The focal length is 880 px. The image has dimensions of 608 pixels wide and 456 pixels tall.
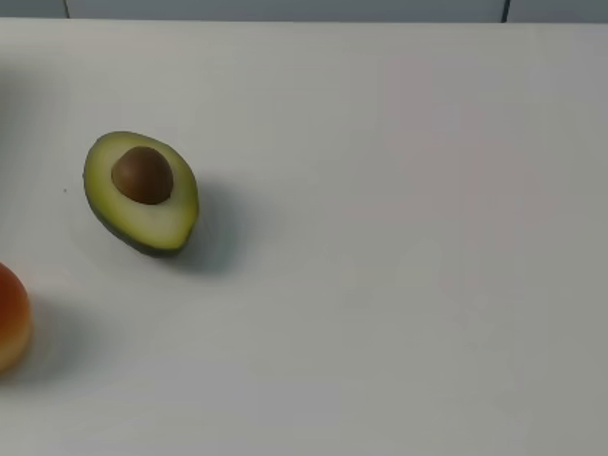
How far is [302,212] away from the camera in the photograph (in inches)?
19.40

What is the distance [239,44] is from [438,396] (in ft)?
0.994

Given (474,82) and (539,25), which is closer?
(474,82)

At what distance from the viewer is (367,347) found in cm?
42.9

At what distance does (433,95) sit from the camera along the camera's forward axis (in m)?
0.571

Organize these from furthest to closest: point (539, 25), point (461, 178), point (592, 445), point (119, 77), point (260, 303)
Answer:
point (539, 25)
point (119, 77)
point (461, 178)
point (260, 303)
point (592, 445)

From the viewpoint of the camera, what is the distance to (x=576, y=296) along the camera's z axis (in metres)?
0.458

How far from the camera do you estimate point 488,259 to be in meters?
0.472

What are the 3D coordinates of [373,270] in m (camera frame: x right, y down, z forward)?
(0.036, 0.022, 0.463)

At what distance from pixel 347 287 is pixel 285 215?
61 mm

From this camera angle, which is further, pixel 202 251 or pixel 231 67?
pixel 231 67

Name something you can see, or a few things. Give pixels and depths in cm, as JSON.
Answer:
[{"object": "halved avocado", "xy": [140, 191], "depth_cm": 44.1}]

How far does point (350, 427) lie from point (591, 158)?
0.238 m

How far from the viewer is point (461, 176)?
1.696 ft

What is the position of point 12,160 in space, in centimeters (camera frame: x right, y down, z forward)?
(-17.3, -4.0, 51.7)

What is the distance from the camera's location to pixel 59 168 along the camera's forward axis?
51.5cm

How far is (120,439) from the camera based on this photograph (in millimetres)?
387
